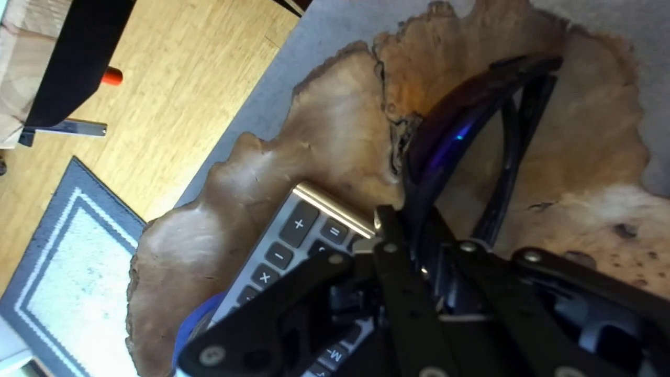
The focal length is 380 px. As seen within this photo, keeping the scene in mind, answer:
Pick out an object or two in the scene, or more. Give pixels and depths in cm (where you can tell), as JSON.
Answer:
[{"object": "dark glasses", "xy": [445, 141]}, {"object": "brown wooden plate", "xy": [325, 125], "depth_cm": 19.9}]

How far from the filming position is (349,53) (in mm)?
185

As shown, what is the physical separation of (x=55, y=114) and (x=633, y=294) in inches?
17.14

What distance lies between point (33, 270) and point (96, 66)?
1564 mm

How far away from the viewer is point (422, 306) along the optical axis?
92 mm

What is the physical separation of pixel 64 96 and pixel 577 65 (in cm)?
39.9

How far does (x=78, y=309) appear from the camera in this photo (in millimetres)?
1460

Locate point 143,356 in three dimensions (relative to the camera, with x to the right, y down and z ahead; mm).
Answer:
(-126, 109, 250)

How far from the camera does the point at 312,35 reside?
0.796 feet

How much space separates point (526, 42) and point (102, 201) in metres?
1.519

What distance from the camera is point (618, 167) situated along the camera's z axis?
0.535 feet

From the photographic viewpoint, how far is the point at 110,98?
51.75 inches

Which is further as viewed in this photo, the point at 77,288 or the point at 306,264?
the point at 77,288

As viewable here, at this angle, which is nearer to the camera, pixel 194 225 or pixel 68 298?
pixel 194 225

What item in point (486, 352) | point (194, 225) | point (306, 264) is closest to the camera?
point (486, 352)

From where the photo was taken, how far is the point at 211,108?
47.47 inches

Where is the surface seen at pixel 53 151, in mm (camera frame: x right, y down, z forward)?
(-1048, -142, 1418)

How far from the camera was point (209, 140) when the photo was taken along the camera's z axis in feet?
4.007
